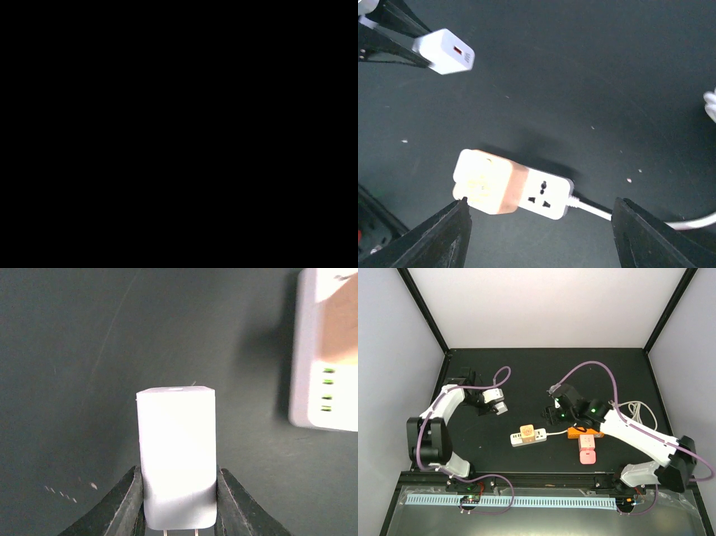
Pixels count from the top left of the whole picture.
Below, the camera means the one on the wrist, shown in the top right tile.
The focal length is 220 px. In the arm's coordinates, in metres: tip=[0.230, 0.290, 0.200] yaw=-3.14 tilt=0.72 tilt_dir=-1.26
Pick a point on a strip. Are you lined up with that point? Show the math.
Strip: at (545, 195)
Going straight down, the gripper lands at: (579, 194)
Offset right in the picture ≈ -0.037 m
Offset up in the picture ≈ -0.001 m
Picture right, in the arm's axes = (cos(yaw), sin(yaw)) = (cos(-3.14), sin(-3.14)) = (-1.000, -0.002)
Picture up, in the arm's axes = (-sin(yaw), cos(yaw)) = (0.002, -1.000)
Move = offset right × picture right + offset up × picture up = -0.037 × (-1.000, -0.002) + (-0.001) × (0.002, -1.000) = (0.037, 0.001) m
New position = tip + move = (0.230, 0.290) + (0.037, 0.001) = (0.267, 0.291) m
Length of the move = √(0.037² + 0.001²) = 0.037 m
Lined up (within 0.02 m)? 0.037 ≥ 0.02, so no
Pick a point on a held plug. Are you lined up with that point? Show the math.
Held plug: at (445, 51)
Going straight down, the gripper lands at: (579, 194)
Offset right in the picture ≈ -0.127 m
Offset up in the picture ≈ 0.153 m
Picture right, in the arm's axes = (cos(yaw), sin(yaw)) = (cos(-3.14), sin(-3.14)) = (-1.000, -0.002)
Picture up, in the arm's axes = (-sin(yaw), cos(yaw)) = (0.002, -1.000)
Move = offset right × picture right + offset up × picture up = -0.127 × (-1.000, -0.002) + 0.153 × (0.002, -1.000) = (0.127, -0.153) m
New position = tip + move = (0.230, 0.290) + (0.127, -0.153) = (0.357, 0.137) m
Length of the move = √(0.127² + (-0.153)²) = 0.199 m
Lined up (within 0.02 m)? 0.199 ≥ 0.02, so no
